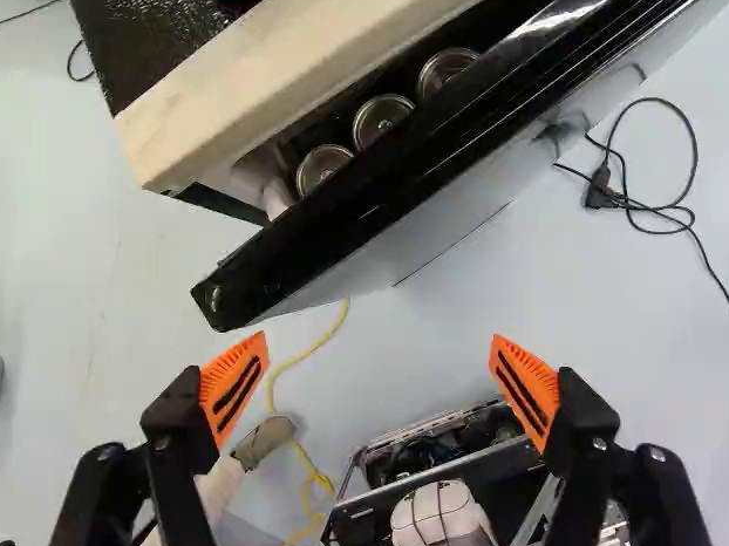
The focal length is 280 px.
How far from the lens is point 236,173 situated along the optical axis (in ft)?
0.681

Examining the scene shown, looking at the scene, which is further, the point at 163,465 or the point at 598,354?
the point at 598,354

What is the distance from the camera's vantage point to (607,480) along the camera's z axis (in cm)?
8.6

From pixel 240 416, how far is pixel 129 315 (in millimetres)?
606

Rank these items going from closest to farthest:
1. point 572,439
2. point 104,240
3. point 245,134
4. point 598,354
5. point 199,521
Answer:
point 199,521, point 572,439, point 245,134, point 598,354, point 104,240

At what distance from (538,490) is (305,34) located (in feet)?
2.447

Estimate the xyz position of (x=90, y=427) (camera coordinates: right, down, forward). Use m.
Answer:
(-1.137, 0.641, 1.165)

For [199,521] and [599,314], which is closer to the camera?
[199,521]

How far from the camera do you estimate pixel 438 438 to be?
820mm

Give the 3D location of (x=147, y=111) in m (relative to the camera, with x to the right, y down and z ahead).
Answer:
(-0.133, -0.099, 0.177)

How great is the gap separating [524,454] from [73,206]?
1819mm

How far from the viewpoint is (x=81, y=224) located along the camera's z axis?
1.207 m

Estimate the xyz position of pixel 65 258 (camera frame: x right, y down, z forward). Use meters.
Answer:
(-1.273, -0.062, 1.222)

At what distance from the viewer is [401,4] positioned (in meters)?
0.141

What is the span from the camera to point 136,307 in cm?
113.0

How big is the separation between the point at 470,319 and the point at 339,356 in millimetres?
452

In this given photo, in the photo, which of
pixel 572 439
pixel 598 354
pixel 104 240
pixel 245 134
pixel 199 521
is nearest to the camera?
pixel 199 521

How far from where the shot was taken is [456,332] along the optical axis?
2.893 ft

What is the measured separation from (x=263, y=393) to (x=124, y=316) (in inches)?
25.79

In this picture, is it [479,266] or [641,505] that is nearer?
[641,505]

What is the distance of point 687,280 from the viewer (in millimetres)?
765

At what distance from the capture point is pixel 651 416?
30.49 inches

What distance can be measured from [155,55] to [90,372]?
1510 mm
